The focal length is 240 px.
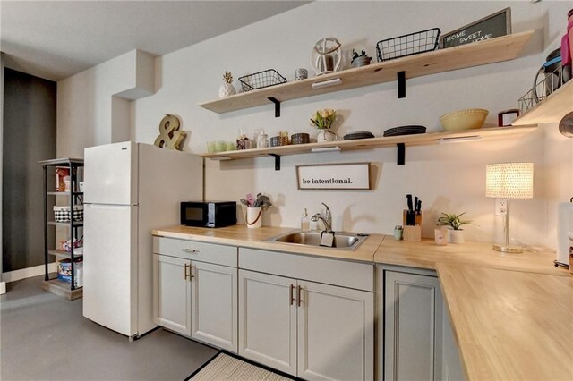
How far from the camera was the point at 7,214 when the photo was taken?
10.6 feet

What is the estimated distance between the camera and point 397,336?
1277 millimetres

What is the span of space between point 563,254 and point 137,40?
3.82m

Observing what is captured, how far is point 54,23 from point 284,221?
2987 millimetres

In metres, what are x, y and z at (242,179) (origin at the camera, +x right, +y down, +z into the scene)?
(-0.45, -0.11, 2.47)

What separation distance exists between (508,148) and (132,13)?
326 cm

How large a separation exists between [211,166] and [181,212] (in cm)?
57

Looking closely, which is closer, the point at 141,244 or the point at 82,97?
the point at 141,244

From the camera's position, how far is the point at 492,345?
22.5 inches

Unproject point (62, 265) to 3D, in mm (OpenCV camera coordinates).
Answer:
(-2737, 912, 2980)

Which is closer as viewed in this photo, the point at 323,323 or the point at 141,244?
the point at 323,323

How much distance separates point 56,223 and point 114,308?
5.50ft

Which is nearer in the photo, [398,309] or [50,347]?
[398,309]

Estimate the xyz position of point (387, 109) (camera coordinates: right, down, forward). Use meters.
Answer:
(0.77, -0.62, 1.88)

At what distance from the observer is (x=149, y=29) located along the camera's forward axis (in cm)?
252

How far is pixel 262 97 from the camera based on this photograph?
2203 millimetres

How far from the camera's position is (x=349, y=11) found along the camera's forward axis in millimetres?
2012

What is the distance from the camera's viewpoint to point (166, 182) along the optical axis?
226 cm

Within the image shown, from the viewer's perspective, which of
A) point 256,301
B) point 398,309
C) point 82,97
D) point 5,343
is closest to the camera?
point 398,309

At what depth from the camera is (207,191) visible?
2.65 m

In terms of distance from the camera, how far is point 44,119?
11.7ft

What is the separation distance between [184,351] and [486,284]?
2.02m

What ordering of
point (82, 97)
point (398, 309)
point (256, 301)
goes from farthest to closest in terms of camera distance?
point (82, 97) → point (256, 301) → point (398, 309)
